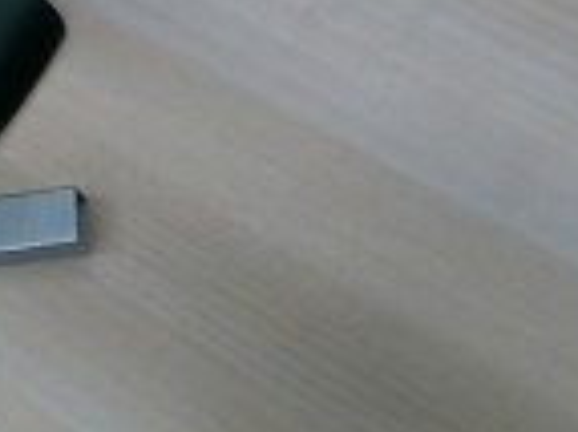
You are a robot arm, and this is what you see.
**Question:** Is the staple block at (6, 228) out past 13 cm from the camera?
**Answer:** Yes.

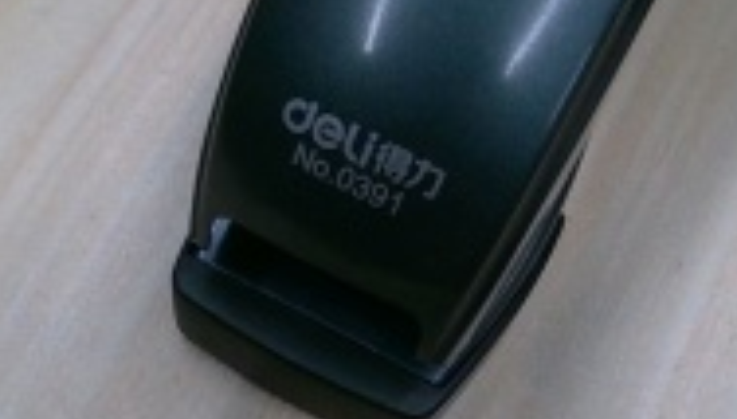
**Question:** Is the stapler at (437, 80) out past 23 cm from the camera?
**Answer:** No.

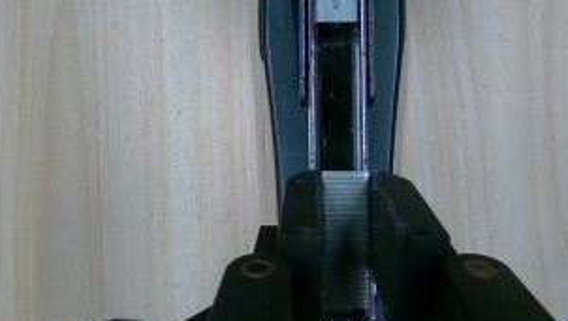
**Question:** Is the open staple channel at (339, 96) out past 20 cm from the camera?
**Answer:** No.

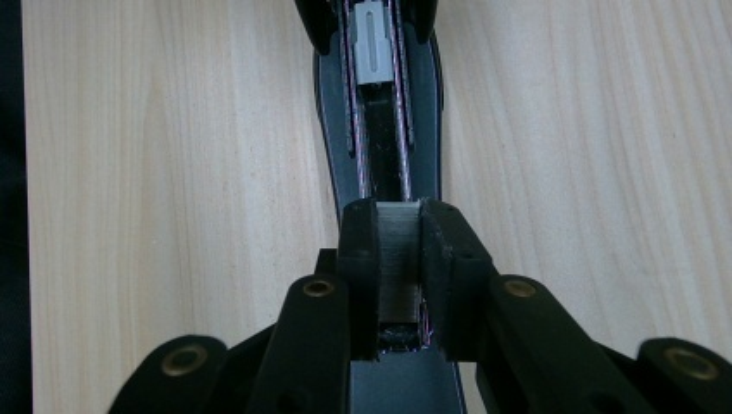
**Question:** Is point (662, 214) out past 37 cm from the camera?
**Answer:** No.

